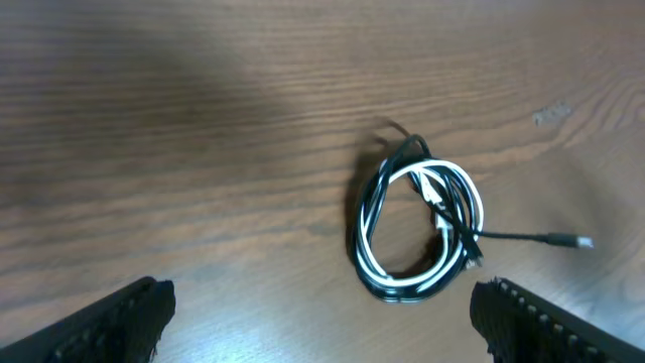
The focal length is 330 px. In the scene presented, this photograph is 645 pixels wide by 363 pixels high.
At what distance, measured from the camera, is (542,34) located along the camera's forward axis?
0.411 m

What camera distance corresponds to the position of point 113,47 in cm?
19.4

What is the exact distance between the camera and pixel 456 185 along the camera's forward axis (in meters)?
0.265

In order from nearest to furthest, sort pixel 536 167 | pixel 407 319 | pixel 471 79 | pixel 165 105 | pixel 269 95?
pixel 165 105 → pixel 269 95 → pixel 407 319 → pixel 471 79 → pixel 536 167

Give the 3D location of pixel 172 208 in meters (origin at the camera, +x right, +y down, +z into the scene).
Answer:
(-0.091, 0.016, 0.196)

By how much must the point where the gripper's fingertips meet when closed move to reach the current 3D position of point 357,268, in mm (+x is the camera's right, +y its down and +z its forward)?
(24, 29, 142)

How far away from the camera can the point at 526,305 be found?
0.254ft

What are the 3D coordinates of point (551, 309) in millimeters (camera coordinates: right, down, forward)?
(53, 30, 75)

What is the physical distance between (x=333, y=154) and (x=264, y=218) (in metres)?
0.071

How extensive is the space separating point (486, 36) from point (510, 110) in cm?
8.5

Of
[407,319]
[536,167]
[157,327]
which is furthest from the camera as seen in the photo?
[536,167]

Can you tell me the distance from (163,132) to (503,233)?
0.961ft

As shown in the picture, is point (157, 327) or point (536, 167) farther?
point (536, 167)

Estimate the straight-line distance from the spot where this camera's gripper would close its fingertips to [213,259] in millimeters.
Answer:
127

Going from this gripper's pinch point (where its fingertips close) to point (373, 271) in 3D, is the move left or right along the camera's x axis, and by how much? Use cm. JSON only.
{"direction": "right", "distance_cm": 3.5}

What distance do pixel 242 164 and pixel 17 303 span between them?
13.3 cm

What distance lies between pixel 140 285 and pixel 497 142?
13.70 inches

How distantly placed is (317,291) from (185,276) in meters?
0.088

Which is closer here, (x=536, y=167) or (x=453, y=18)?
(x=453, y=18)

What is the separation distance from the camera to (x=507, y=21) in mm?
380

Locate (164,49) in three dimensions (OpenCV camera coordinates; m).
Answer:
(-0.102, -0.084, 0.207)

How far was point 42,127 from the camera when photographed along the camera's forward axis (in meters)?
0.173

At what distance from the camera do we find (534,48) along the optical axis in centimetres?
39.7

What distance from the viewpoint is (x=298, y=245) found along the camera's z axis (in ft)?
0.746

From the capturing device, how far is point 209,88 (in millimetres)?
216

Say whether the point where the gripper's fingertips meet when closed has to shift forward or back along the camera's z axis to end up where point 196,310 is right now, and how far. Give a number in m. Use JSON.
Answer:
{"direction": "forward", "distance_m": 0.098}
